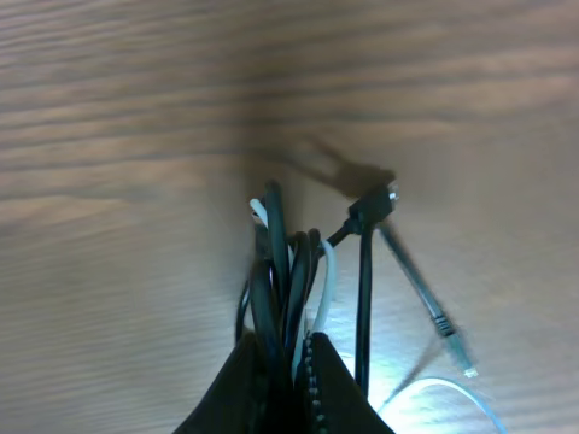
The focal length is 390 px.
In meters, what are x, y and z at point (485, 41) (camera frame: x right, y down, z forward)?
(0.103, -0.093, 0.206)

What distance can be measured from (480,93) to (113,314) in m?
0.23

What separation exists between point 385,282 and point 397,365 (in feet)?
0.15

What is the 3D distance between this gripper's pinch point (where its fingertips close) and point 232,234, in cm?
12.3

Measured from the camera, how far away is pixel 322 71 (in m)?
0.21

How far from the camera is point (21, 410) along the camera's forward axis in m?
0.22

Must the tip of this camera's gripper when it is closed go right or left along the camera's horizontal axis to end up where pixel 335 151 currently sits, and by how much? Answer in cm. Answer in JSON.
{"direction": "right", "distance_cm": 2.6}

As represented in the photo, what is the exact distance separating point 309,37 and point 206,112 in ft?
0.22

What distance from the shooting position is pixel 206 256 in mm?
213

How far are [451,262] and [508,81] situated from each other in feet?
0.33

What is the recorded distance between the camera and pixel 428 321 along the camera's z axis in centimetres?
21.0

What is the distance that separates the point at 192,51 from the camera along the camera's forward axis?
0.691 ft

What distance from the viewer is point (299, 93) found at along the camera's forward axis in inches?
8.25

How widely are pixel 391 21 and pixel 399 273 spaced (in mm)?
134

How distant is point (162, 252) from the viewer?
0.700 feet

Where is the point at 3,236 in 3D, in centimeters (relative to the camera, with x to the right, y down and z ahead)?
(-16.0, 1.1, 21.6)

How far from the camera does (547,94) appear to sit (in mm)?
206

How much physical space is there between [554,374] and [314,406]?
0.679 feet

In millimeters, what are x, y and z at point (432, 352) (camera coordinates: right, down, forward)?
(77, 73, 211)

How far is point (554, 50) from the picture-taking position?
0.20 meters

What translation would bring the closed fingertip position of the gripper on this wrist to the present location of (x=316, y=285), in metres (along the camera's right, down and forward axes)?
(0.016, 0.003, 0.116)

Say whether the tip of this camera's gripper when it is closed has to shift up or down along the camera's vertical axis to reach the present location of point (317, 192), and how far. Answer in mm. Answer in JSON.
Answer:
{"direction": "up", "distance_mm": 47}
